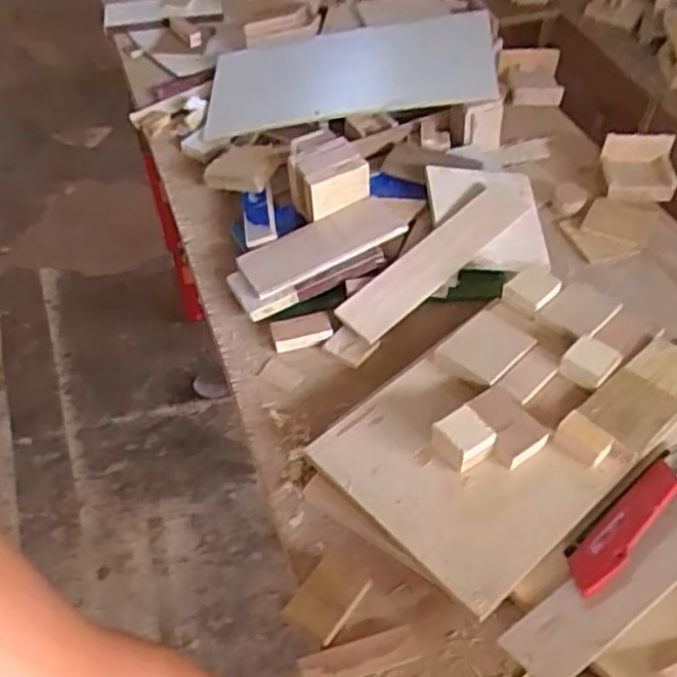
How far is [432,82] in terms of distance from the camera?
1.062 m

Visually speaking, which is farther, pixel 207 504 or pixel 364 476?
pixel 207 504

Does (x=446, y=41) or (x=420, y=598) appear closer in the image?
(x=420, y=598)

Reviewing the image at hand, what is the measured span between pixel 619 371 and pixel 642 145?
358 millimetres

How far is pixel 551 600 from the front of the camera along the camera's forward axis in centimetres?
49.4

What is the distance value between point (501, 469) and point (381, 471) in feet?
0.315

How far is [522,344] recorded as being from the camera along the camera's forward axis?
625 millimetres

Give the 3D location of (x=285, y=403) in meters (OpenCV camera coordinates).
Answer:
(-0.050, 0.061, 0.643)

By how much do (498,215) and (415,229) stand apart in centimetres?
8.7

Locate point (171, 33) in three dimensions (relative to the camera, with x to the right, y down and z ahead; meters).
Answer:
(-0.249, -0.452, 1.072)

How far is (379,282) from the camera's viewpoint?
0.699m

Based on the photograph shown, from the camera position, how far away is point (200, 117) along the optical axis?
936mm

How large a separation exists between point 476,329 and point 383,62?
0.526 metres

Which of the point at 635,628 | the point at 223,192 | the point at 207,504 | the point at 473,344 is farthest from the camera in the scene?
the point at 207,504

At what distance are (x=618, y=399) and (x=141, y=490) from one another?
3.606ft

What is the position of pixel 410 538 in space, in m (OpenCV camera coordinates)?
(0.055, 0.153, 0.525)

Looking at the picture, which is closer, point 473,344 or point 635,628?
point 635,628

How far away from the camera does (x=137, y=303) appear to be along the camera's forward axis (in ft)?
5.733

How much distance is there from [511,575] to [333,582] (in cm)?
13.3

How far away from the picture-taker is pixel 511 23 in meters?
1.109

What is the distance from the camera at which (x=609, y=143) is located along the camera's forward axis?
2.705ft

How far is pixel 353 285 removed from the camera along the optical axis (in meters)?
0.713

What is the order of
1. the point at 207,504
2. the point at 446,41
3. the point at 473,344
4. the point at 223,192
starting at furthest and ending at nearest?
the point at 207,504, the point at 446,41, the point at 223,192, the point at 473,344
